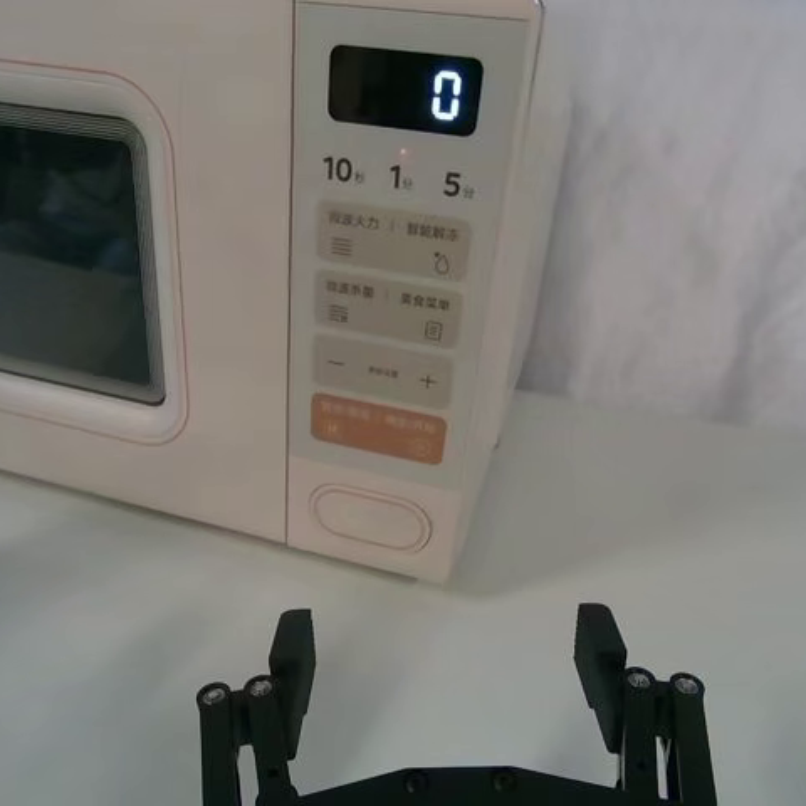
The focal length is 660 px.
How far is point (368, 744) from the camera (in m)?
0.245
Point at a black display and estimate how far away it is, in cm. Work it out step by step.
Location: (378, 88)
Opposite edges: (330, 83), (479, 98)
Apparent size = √((479 − 330)² + (98 − 83)²) = 150 px
True size ≈ 5.1 cm
Depth = focal length × true size ÷ apparent size = 660 × 5.1 ÷ 150 = 22.4 cm
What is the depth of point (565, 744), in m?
0.254
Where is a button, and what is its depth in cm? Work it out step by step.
Location: (365, 516)
Opposite edges: (311, 503), (430, 532)
Apparent size = √((430 − 311)² + (532 − 503)²) = 122 px
True size ≈ 5.6 cm
Depth = focal length × true size ÷ apparent size = 660 × 5.6 ÷ 122 = 30.3 cm
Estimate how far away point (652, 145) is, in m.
0.516
